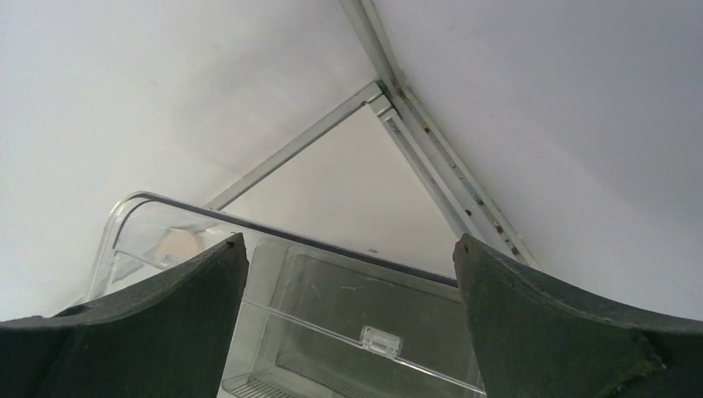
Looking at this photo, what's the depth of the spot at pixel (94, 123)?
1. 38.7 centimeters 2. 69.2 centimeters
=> 1
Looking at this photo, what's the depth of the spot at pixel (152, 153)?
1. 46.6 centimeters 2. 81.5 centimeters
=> 1
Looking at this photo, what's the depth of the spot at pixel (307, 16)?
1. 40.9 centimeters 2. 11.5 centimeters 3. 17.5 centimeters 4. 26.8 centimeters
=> 1
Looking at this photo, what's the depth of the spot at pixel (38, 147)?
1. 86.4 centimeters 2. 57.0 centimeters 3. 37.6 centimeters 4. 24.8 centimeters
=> 3
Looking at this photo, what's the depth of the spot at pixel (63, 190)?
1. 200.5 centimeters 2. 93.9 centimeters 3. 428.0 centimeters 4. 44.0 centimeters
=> 4
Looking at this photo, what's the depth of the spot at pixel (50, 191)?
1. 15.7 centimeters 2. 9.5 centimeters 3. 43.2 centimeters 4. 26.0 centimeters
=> 3
